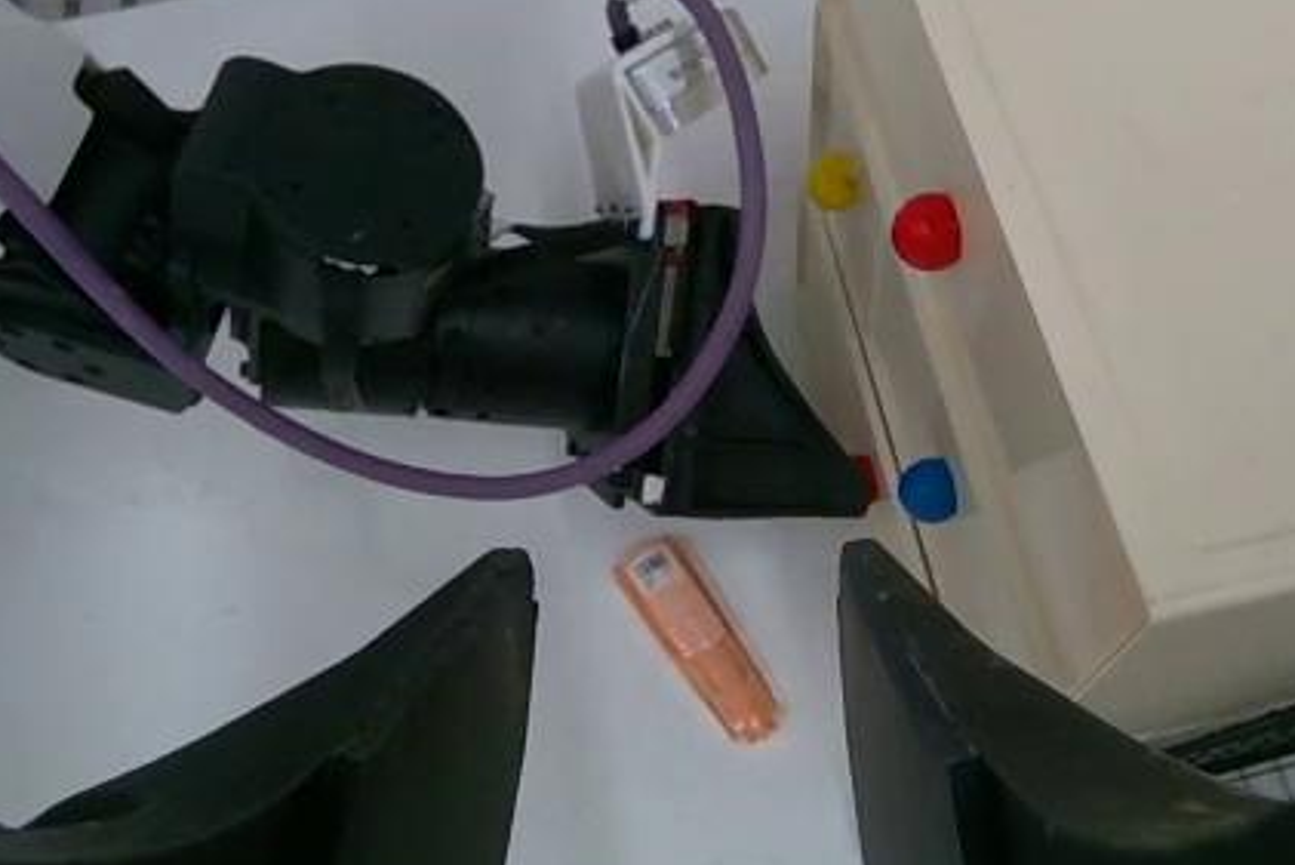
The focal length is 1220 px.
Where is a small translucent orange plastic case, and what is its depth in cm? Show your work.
Position in the image: (656, 574)
Opposite edges: (640, 546), (768, 738)
Size in pixels = √((768 − 640)² + (738 − 546)²) = 231 px
Physical size ≈ 8.5 cm
Depth = focal length × physical size / size in pixels = 1220 × 8.5 / 231 = 44.9 cm
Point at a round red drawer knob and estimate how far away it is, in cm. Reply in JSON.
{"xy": [924, 223], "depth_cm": 29.0}
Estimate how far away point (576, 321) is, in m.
0.369
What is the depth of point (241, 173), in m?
0.282
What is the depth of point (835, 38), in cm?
36.9
